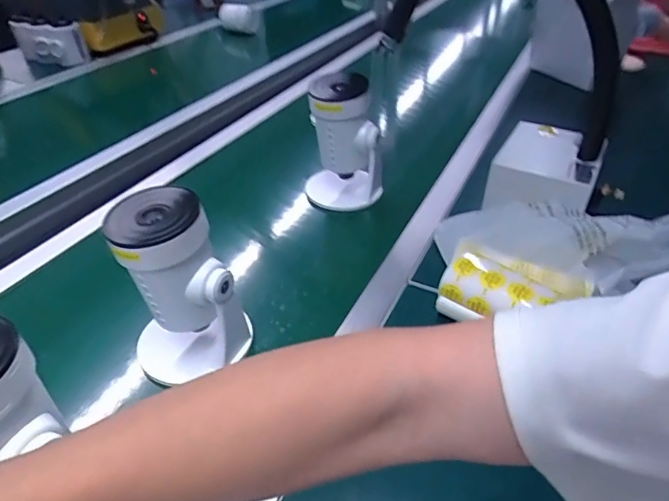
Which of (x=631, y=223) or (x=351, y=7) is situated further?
(x=351, y=7)

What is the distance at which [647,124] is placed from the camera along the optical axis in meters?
1.147

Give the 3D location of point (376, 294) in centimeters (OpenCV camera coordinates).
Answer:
(7.2, 7.7, 85.9)

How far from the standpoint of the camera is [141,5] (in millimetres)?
1209

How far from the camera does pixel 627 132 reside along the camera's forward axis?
1.163 meters

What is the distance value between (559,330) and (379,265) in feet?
2.098

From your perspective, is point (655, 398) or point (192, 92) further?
point (192, 92)

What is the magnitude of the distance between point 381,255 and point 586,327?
643 millimetres

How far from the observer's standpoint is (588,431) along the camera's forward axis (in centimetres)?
19.7

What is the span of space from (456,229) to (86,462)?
1.647ft

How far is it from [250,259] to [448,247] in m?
1.019

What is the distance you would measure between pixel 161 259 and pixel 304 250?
0.333m

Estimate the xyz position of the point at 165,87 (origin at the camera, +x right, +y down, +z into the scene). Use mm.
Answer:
(-492, -473, 1437)

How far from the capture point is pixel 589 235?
1.772 feet

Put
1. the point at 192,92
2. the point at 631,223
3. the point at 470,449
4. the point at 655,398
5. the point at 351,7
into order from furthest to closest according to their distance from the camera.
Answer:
the point at 192,92
the point at 351,7
the point at 631,223
the point at 470,449
the point at 655,398

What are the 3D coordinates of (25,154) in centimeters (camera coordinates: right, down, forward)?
(-77.7, -24.2, 124.1)

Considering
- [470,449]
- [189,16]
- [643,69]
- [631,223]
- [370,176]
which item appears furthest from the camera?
[189,16]

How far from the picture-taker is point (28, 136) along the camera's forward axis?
1.224 metres

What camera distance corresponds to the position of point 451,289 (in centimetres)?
54.4

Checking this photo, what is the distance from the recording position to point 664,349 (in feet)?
0.627

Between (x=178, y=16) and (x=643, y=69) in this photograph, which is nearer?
(x=643, y=69)

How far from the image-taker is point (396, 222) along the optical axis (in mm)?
853

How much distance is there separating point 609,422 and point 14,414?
34.2 cm
